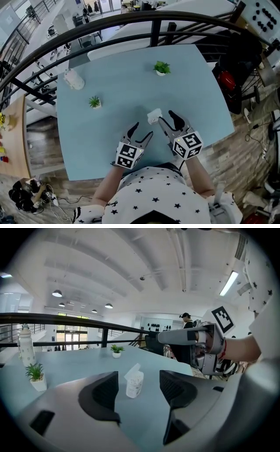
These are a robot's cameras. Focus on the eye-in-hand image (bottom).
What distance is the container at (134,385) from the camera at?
173 millimetres
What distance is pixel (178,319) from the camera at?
4086 millimetres
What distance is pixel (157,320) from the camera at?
4959 millimetres
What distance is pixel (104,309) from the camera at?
5773 millimetres
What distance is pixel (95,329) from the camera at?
5298 millimetres
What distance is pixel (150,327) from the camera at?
5273 millimetres
